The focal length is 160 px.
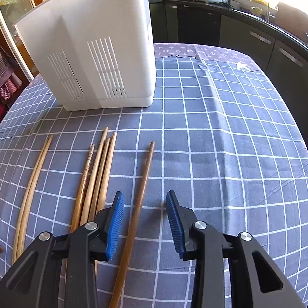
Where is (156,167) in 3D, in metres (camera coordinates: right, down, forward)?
(0.003, 0.013, 0.145)

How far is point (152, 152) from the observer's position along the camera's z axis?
15.2 centimetres

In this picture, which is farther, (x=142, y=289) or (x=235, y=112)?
(x=235, y=112)

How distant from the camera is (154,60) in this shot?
16.0cm

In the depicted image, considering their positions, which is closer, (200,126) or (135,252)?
(135,252)

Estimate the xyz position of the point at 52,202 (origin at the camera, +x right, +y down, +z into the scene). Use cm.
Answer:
(-10.6, 5.0, 13.2)

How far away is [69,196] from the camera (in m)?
0.13

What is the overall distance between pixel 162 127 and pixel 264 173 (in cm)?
12.3

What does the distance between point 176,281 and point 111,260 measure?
0.185ft

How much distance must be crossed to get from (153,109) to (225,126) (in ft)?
0.29

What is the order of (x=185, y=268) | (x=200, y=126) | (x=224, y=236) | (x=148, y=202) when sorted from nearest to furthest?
(x=224, y=236) → (x=185, y=268) → (x=148, y=202) → (x=200, y=126)

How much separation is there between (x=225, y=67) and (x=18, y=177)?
0.38m

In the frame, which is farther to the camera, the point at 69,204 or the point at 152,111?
the point at 152,111

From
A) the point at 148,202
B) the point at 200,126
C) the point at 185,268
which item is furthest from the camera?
the point at 200,126

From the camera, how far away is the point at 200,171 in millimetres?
139

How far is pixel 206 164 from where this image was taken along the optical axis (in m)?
0.14

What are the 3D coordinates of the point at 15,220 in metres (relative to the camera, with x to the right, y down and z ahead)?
(-0.166, 0.079, 0.118)

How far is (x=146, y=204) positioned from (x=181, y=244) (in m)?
0.06

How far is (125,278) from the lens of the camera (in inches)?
3.72

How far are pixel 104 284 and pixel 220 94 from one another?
25.6 cm

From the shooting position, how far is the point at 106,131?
169 mm

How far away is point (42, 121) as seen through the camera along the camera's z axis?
198 mm

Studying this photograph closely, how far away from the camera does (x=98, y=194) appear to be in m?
0.13
